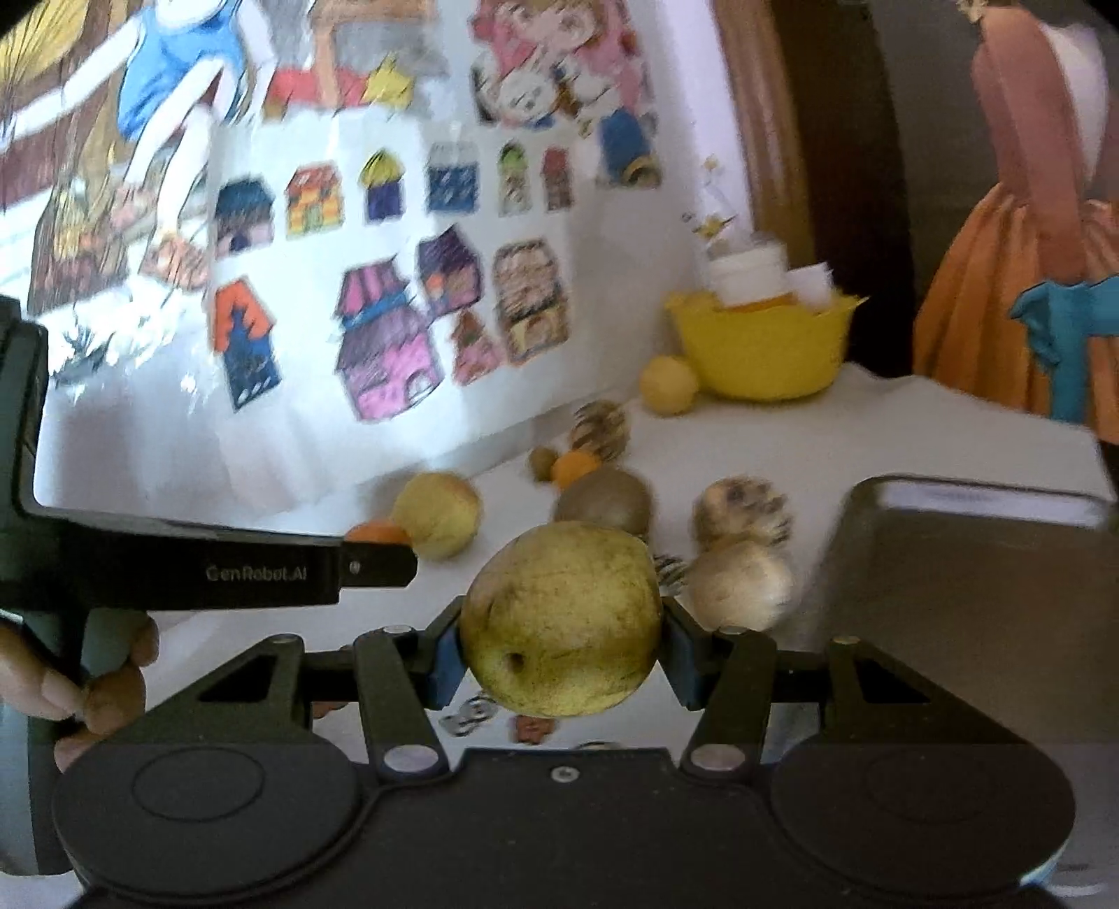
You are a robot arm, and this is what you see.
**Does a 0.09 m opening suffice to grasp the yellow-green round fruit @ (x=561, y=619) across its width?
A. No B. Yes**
B.

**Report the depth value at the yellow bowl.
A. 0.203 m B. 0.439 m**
B.

